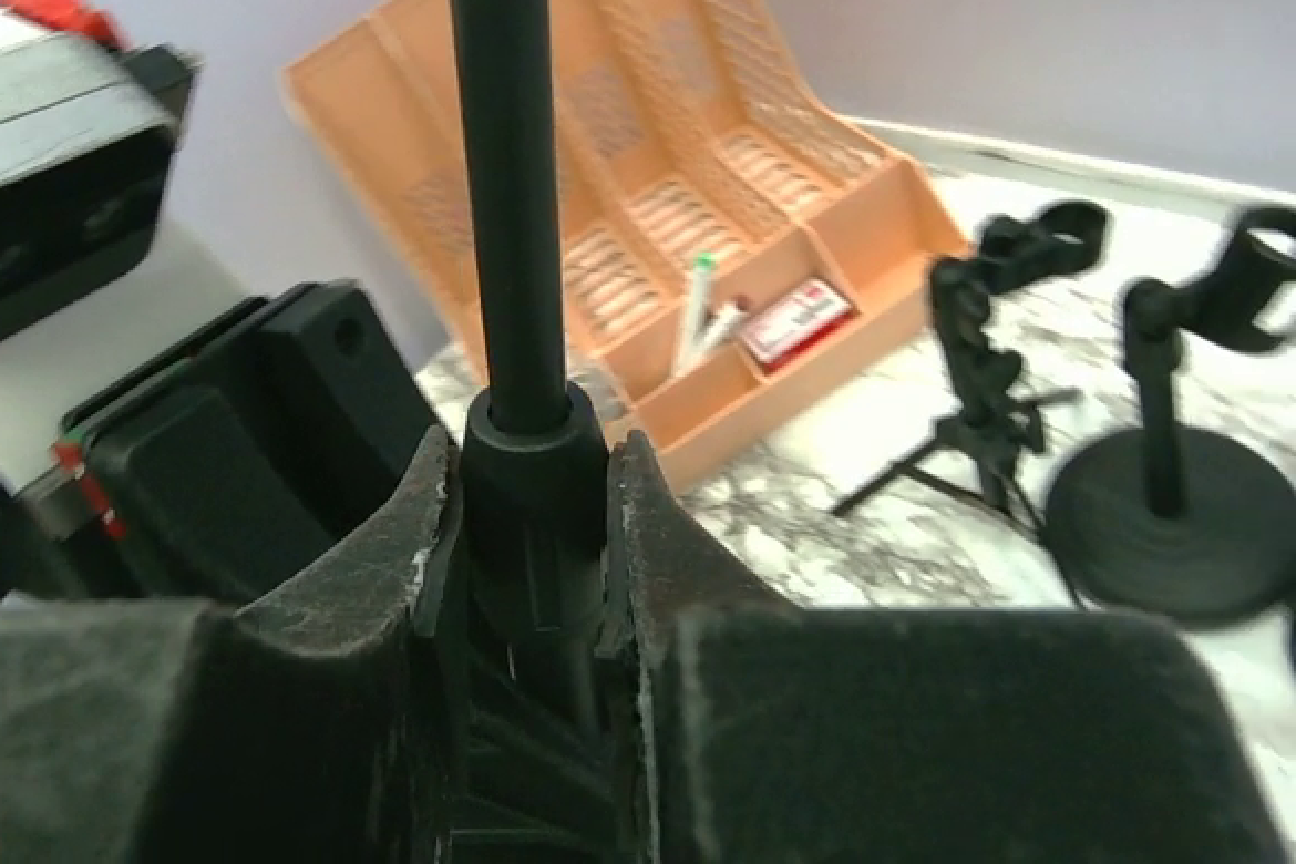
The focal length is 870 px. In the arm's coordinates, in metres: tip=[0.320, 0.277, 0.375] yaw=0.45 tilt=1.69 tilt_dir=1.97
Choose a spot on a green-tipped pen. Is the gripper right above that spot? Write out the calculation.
Green-tipped pen: at (696, 309)
Where the gripper would land: below the image
Gap right in the image ≈ -0.038 m
Gap up in the image ≈ 0.331 m
Image right, in the arm's axes = (cos(yaw), sin(yaw)) = (cos(0.45), sin(0.45)) = (0.900, 0.435)
Image up, in the arm's axes = (-sin(yaw), cos(yaw)) = (-0.435, 0.900)
Move = gap right × image right + gap up × image up = -0.038 × (0.900, 0.435) + 0.331 × (-0.435, 0.900) = (-0.178, 0.281) m
Target = tip + move = (0.320, 0.277) + (-0.178, 0.281) = (0.142, 0.558) m
Distance to move = √((-0.178)² + 0.281²) = 0.333 m
Lined up (within 0.02 m)? 0.333 ≥ 0.02, so no
